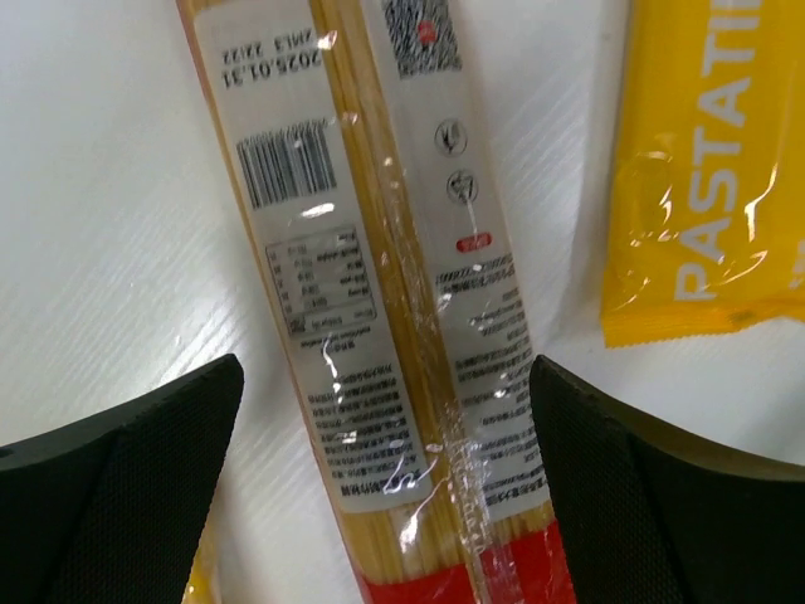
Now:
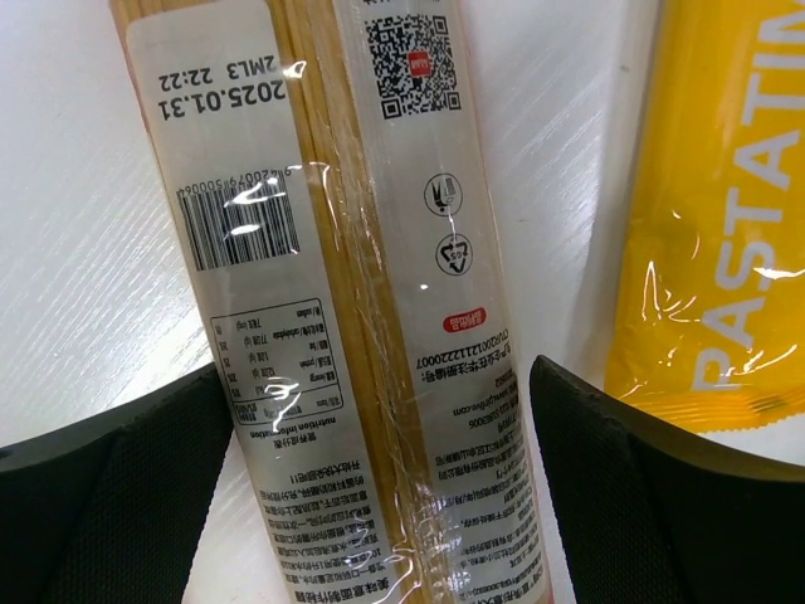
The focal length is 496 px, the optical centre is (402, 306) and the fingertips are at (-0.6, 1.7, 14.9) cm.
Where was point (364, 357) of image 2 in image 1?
[392, 275]
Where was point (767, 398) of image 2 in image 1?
[740, 311]
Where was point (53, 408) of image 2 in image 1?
[130, 330]
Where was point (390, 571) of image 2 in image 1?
[421, 464]
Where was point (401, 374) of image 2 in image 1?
[424, 289]
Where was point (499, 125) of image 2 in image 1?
[499, 97]
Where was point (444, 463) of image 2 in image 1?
[463, 367]
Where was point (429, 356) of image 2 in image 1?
[446, 273]
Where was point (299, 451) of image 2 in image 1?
[341, 357]
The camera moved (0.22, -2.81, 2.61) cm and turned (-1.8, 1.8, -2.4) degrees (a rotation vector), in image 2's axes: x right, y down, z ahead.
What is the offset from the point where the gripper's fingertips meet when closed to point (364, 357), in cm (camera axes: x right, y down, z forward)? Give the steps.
Same point in image 1: (392, 275)
Lens distortion: small
With the camera's turn undone = (392, 275) rotated by (1.8, -1.8, 2.4) degrees = (378, 259)
Disparity in y = 259 − 357 = -98 px
Pixels from centre = 259 − 306 = -47 px
Depth = (focal length × move down − pixels from centre × move ahead) ÷ disparity = (496 × (-2.81) − (-47) × 2.61) ÷ (-98) = (-1393.76 − (-122.67)) ÷ (-98) = -1271.09 ÷ (-98) = 13.0 cm
Right of the camera = (x − centre x) × depth ÷ focal length = (364 − 402) × 13.0 ÷ 496 = -1.0 cm
Down from the camera = (y − centre y) × depth ÷ focal length = (357 − 306) × 13.0 ÷ 496 = 1.3 cm
From the fingertips = (right, down, depth) − fingertips = (-1.0, 1.3, 13.0) − (-0.6, 1.7, 14.9) = (-0.4, -0.4, -1.9) cm
Between the fingers? maybe
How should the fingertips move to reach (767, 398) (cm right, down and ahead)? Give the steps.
Same point in image 1: (740, 311)
Lens distortion: small
With the camera's turn undone = (740, 311) rotated by (1.8, -1.8, 2.4) degrees = (717, 309)
Disparity in y = 309 − 398 = -89 px
Pixels from centre = 309 − 306 = 3 px
Depth = (focal length × move down − pixels from centre × move ahead) ÷ disparity = (496 × (-2.81) − 3 × 2.61) ÷ (-89) = (-1393.76 − 7.83) ÷ (-89) = -1401.59 ÷ (-89) = 15.7 cm
Right of the camera = (x − centre x) × depth ÷ focal length = (767 − 402) × 15.7 ÷ 496 = 11.6 cm
Down from the camera = (y − centre y) × depth ÷ focal length = (398 − 306) × 15.7 ÷ 496 = 2.9 cm
From the fingertips = (right, down, depth) − fingertips = (11.6, 2.9, 15.7) − (-0.6, 1.7, 14.9) = (12.2, 1.2, 0.8) cm
Between the fingers? no
